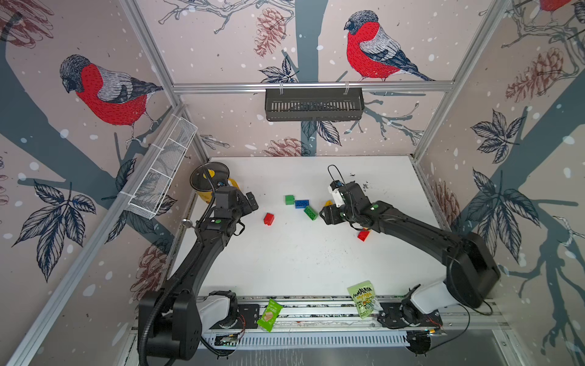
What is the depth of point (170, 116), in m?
0.91
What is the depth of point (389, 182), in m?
1.13
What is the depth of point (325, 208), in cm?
77.5
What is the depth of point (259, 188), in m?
1.09
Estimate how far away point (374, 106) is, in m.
1.05
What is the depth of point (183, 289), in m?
0.42
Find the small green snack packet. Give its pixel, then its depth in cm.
(267, 321), 72.6 cm
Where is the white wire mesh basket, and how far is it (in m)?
(170, 157), 0.921 m
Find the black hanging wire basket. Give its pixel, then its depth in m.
(281, 104), 0.957 m
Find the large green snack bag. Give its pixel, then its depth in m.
(363, 293), 0.785 m
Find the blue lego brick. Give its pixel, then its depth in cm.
(299, 204), 101.5 cm
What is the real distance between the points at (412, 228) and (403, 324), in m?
0.41
